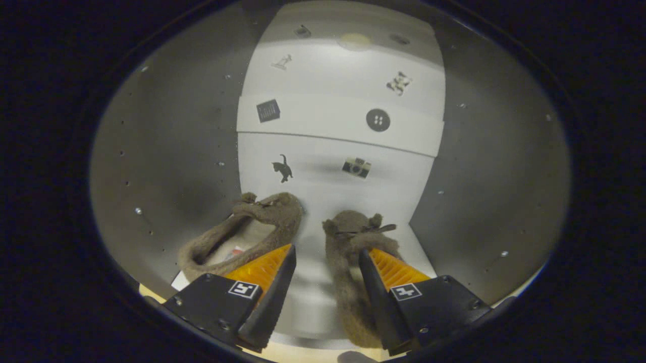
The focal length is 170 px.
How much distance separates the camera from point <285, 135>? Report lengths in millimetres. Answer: It's 247 mm away.
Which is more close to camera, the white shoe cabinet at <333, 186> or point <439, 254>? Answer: Point <439, 254> is the nearer one.
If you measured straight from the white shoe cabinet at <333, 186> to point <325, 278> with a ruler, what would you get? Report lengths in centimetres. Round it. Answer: It comes to 17 cm.
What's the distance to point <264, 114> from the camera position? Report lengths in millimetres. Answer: Approximately 231 mm.
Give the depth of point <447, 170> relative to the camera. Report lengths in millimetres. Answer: Looks like 208 mm.
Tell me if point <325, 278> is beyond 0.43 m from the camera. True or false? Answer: False.
